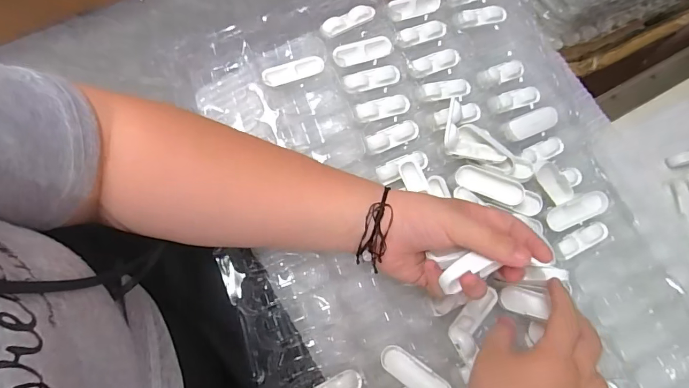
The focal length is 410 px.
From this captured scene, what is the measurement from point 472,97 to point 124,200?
1.144 ft

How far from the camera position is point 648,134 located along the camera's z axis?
0.52m

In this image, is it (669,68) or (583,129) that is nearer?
(583,129)

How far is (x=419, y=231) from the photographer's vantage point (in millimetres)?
318

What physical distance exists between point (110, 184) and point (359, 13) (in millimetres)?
290

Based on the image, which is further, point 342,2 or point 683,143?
point 683,143

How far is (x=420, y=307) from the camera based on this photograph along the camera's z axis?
38.9cm

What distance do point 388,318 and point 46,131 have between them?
305 millimetres

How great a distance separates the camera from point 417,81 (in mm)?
427

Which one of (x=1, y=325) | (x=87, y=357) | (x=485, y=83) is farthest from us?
(x=485, y=83)

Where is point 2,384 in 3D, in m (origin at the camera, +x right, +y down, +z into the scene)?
(-0.138, 0.077, 0.166)

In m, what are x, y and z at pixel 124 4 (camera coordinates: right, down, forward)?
(-0.692, -0.598, 1.298)

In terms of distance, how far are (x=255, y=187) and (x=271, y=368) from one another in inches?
6.42

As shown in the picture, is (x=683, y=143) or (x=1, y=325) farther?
(x=683, y=143)

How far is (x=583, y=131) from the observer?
45.7cm

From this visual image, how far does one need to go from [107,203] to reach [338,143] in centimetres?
20.4

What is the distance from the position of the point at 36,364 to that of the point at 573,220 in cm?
43.9

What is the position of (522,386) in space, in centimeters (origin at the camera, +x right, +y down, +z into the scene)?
(12.9, 13.9, 29.8)

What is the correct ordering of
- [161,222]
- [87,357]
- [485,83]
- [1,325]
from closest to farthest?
1. [1,325]
2. [87,357]
3. [161,222]
4. [485,83]

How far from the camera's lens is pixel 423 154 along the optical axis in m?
0.42

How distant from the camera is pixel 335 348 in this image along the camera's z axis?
0.37 metres

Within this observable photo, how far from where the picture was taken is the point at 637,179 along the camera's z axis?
1.475 feet

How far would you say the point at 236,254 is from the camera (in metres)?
0.38
